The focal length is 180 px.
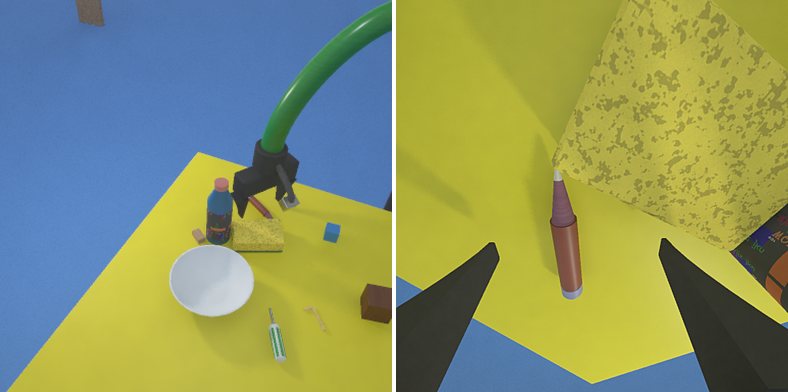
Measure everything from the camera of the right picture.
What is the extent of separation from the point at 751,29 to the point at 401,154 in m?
0.194

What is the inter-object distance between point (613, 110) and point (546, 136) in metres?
0.050

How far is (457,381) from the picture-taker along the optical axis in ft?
5.500

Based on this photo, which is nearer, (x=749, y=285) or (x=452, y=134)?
(x=452, y=134)

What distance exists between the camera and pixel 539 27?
0.267ft

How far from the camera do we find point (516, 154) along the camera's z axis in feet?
0.352

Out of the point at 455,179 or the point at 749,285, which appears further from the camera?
the point at 749,285

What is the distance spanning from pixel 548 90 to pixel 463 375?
2529mm

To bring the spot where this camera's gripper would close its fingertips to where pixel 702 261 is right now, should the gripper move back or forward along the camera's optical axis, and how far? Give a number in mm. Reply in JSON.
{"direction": "forward", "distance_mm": 33}

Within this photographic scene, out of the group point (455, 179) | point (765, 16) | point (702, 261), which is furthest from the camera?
point (702, 261)

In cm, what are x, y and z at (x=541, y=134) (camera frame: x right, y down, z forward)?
(-2.8, -3.5, 10.2)

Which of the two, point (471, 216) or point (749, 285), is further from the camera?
point (749, 285)

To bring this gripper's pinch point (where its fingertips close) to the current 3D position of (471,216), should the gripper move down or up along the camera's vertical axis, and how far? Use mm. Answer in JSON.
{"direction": "up", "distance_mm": 21}

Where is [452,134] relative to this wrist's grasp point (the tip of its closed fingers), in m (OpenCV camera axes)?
(-0.069, -0.070, -0.020)

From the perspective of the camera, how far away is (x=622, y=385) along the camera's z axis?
1.837 m

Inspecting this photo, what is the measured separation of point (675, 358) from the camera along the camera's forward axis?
5.221 feet

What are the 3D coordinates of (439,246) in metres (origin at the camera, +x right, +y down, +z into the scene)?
(-0.116, 0.039, 0.138)

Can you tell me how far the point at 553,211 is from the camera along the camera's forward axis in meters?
0.112

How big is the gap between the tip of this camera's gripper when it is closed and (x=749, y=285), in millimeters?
172

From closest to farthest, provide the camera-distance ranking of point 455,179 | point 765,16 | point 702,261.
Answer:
point 765,16, point 455,179, point 702,261

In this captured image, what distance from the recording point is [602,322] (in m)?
0.193

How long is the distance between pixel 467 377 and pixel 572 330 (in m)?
2.368

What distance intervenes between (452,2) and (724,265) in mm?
239

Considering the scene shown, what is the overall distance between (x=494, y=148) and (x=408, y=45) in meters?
0.055

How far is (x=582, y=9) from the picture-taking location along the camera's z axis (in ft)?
0.259

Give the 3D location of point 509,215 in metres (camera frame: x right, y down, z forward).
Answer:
(-0.058, 0.014, 0.127)

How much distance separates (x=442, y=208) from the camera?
0.403ft
